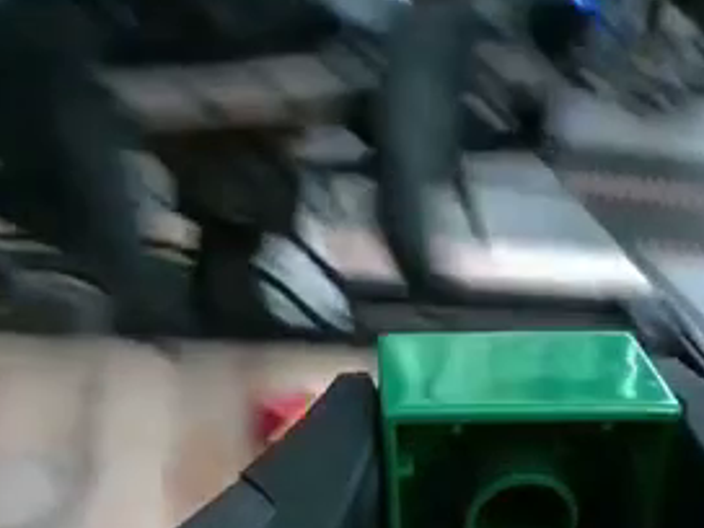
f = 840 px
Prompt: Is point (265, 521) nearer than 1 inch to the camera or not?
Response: No

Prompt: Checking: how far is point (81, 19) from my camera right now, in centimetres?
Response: Approx. 18.0 centimetres

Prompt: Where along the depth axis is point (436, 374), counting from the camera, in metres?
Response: Approx. 0.090 metres

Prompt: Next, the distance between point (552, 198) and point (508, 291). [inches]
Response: Approx. 113.3 inches

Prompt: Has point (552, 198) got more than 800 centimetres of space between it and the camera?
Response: No

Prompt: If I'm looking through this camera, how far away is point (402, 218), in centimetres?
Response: Approx. 17.9 centimetres

